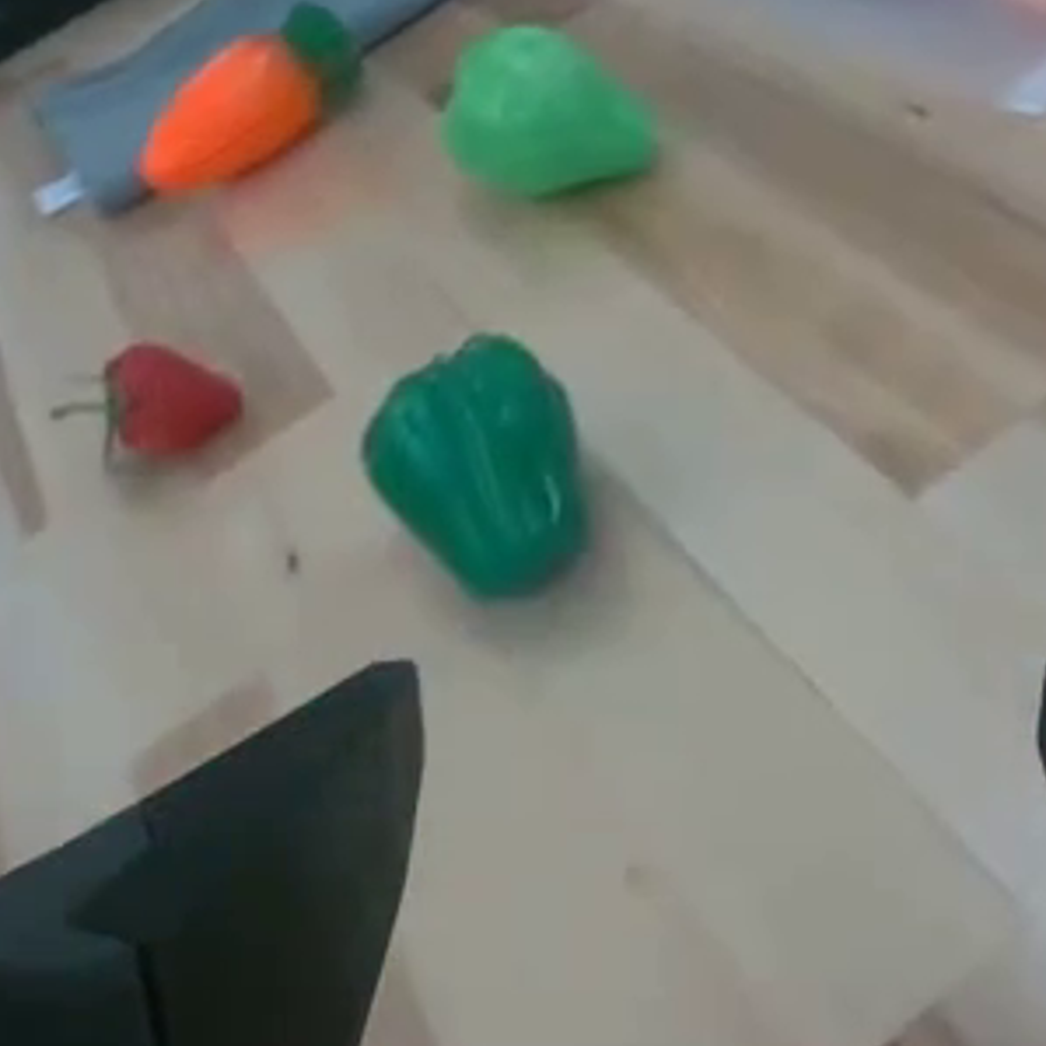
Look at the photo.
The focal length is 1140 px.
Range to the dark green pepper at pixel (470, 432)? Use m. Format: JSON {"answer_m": 0.241}
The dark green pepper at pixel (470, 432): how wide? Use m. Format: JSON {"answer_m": 0.053}
